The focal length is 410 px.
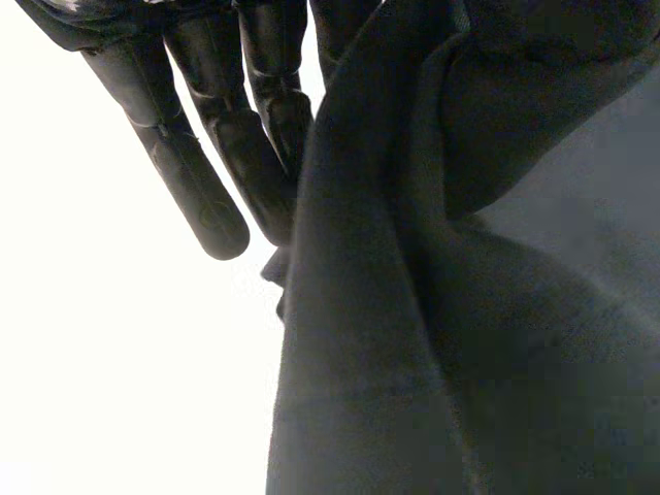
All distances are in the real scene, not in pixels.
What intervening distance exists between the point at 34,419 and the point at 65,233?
289 millimetres

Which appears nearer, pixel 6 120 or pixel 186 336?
pixel 186 336

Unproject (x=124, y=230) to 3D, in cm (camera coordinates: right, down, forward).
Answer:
(-27.2, -2.7, 52.9)

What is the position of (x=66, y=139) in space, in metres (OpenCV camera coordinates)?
(-0.366, -0.154, 0.555)

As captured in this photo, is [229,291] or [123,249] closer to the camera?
[229,291]

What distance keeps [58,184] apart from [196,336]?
38.5 centimetres

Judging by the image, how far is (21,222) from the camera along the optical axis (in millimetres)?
555

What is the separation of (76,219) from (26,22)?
25.1cm

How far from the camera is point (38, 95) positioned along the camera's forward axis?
521 millimetres

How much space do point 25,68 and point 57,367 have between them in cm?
37.7

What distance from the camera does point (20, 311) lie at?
1.708 feet

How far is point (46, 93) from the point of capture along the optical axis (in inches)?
20.70

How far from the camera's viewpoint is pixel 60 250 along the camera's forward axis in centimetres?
56.3

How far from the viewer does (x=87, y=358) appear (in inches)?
15.53

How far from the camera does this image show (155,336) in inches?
14.54

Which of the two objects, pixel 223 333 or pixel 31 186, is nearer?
pixel 223 333

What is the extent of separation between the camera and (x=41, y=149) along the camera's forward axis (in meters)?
0.541

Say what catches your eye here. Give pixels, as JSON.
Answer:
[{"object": "shorts", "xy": [464, 340]}]
